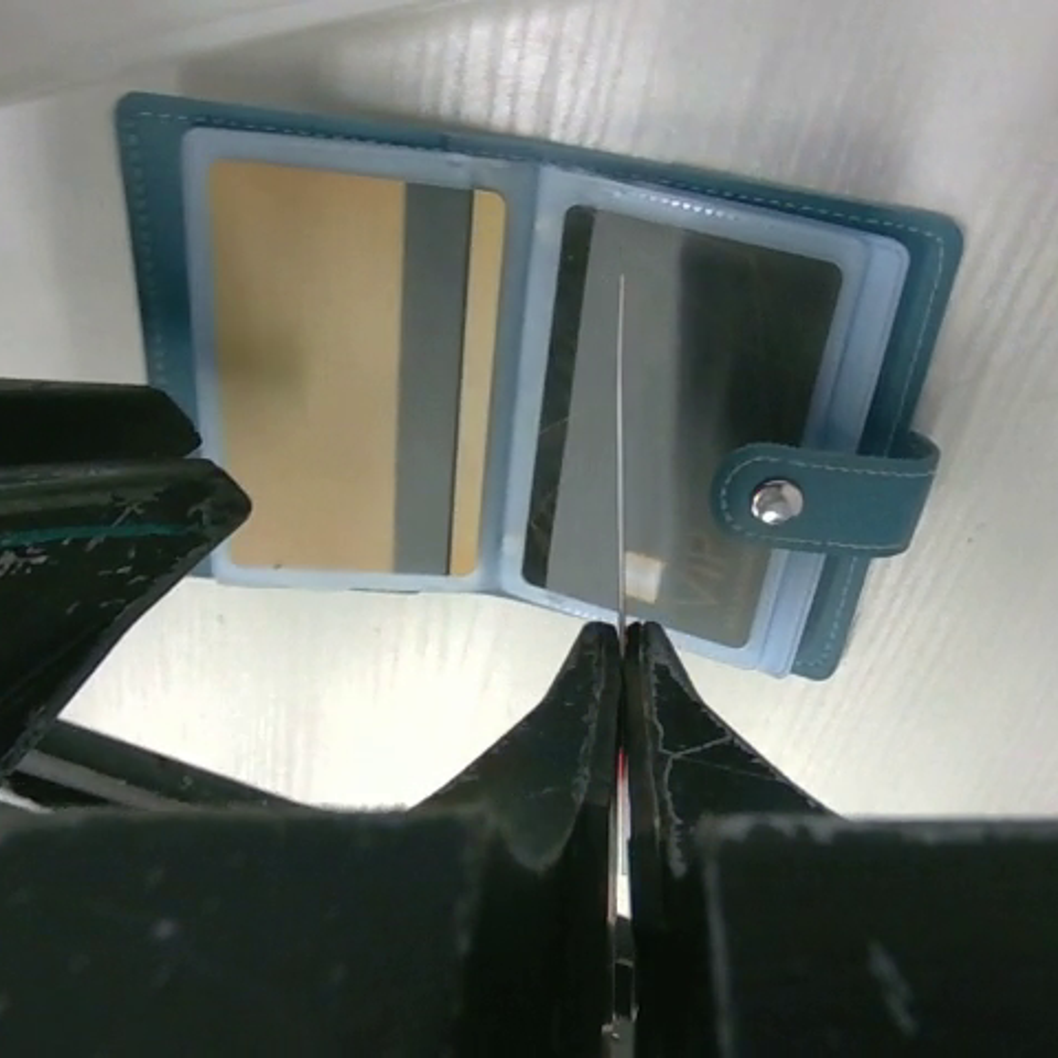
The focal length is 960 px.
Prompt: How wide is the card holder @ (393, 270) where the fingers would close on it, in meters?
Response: 0.099m

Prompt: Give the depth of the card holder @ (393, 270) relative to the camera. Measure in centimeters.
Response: 18.4cm

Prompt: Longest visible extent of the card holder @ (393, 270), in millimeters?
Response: 160mm

